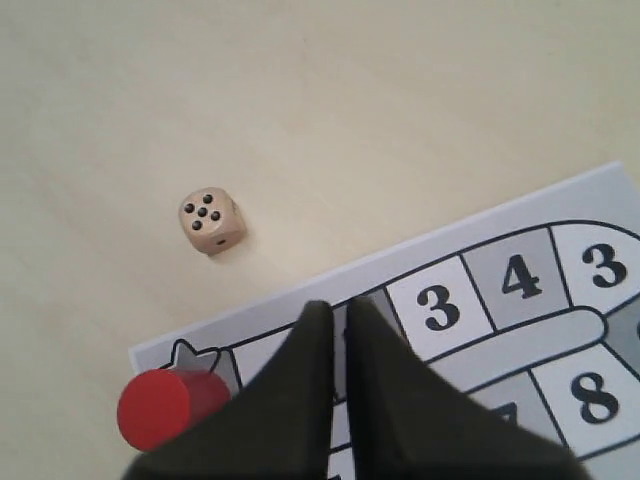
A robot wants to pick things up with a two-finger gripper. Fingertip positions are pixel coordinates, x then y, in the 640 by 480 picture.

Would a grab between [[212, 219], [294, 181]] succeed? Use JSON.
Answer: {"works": false, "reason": "finger_hits_object"}

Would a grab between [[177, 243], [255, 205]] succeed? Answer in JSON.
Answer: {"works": true}

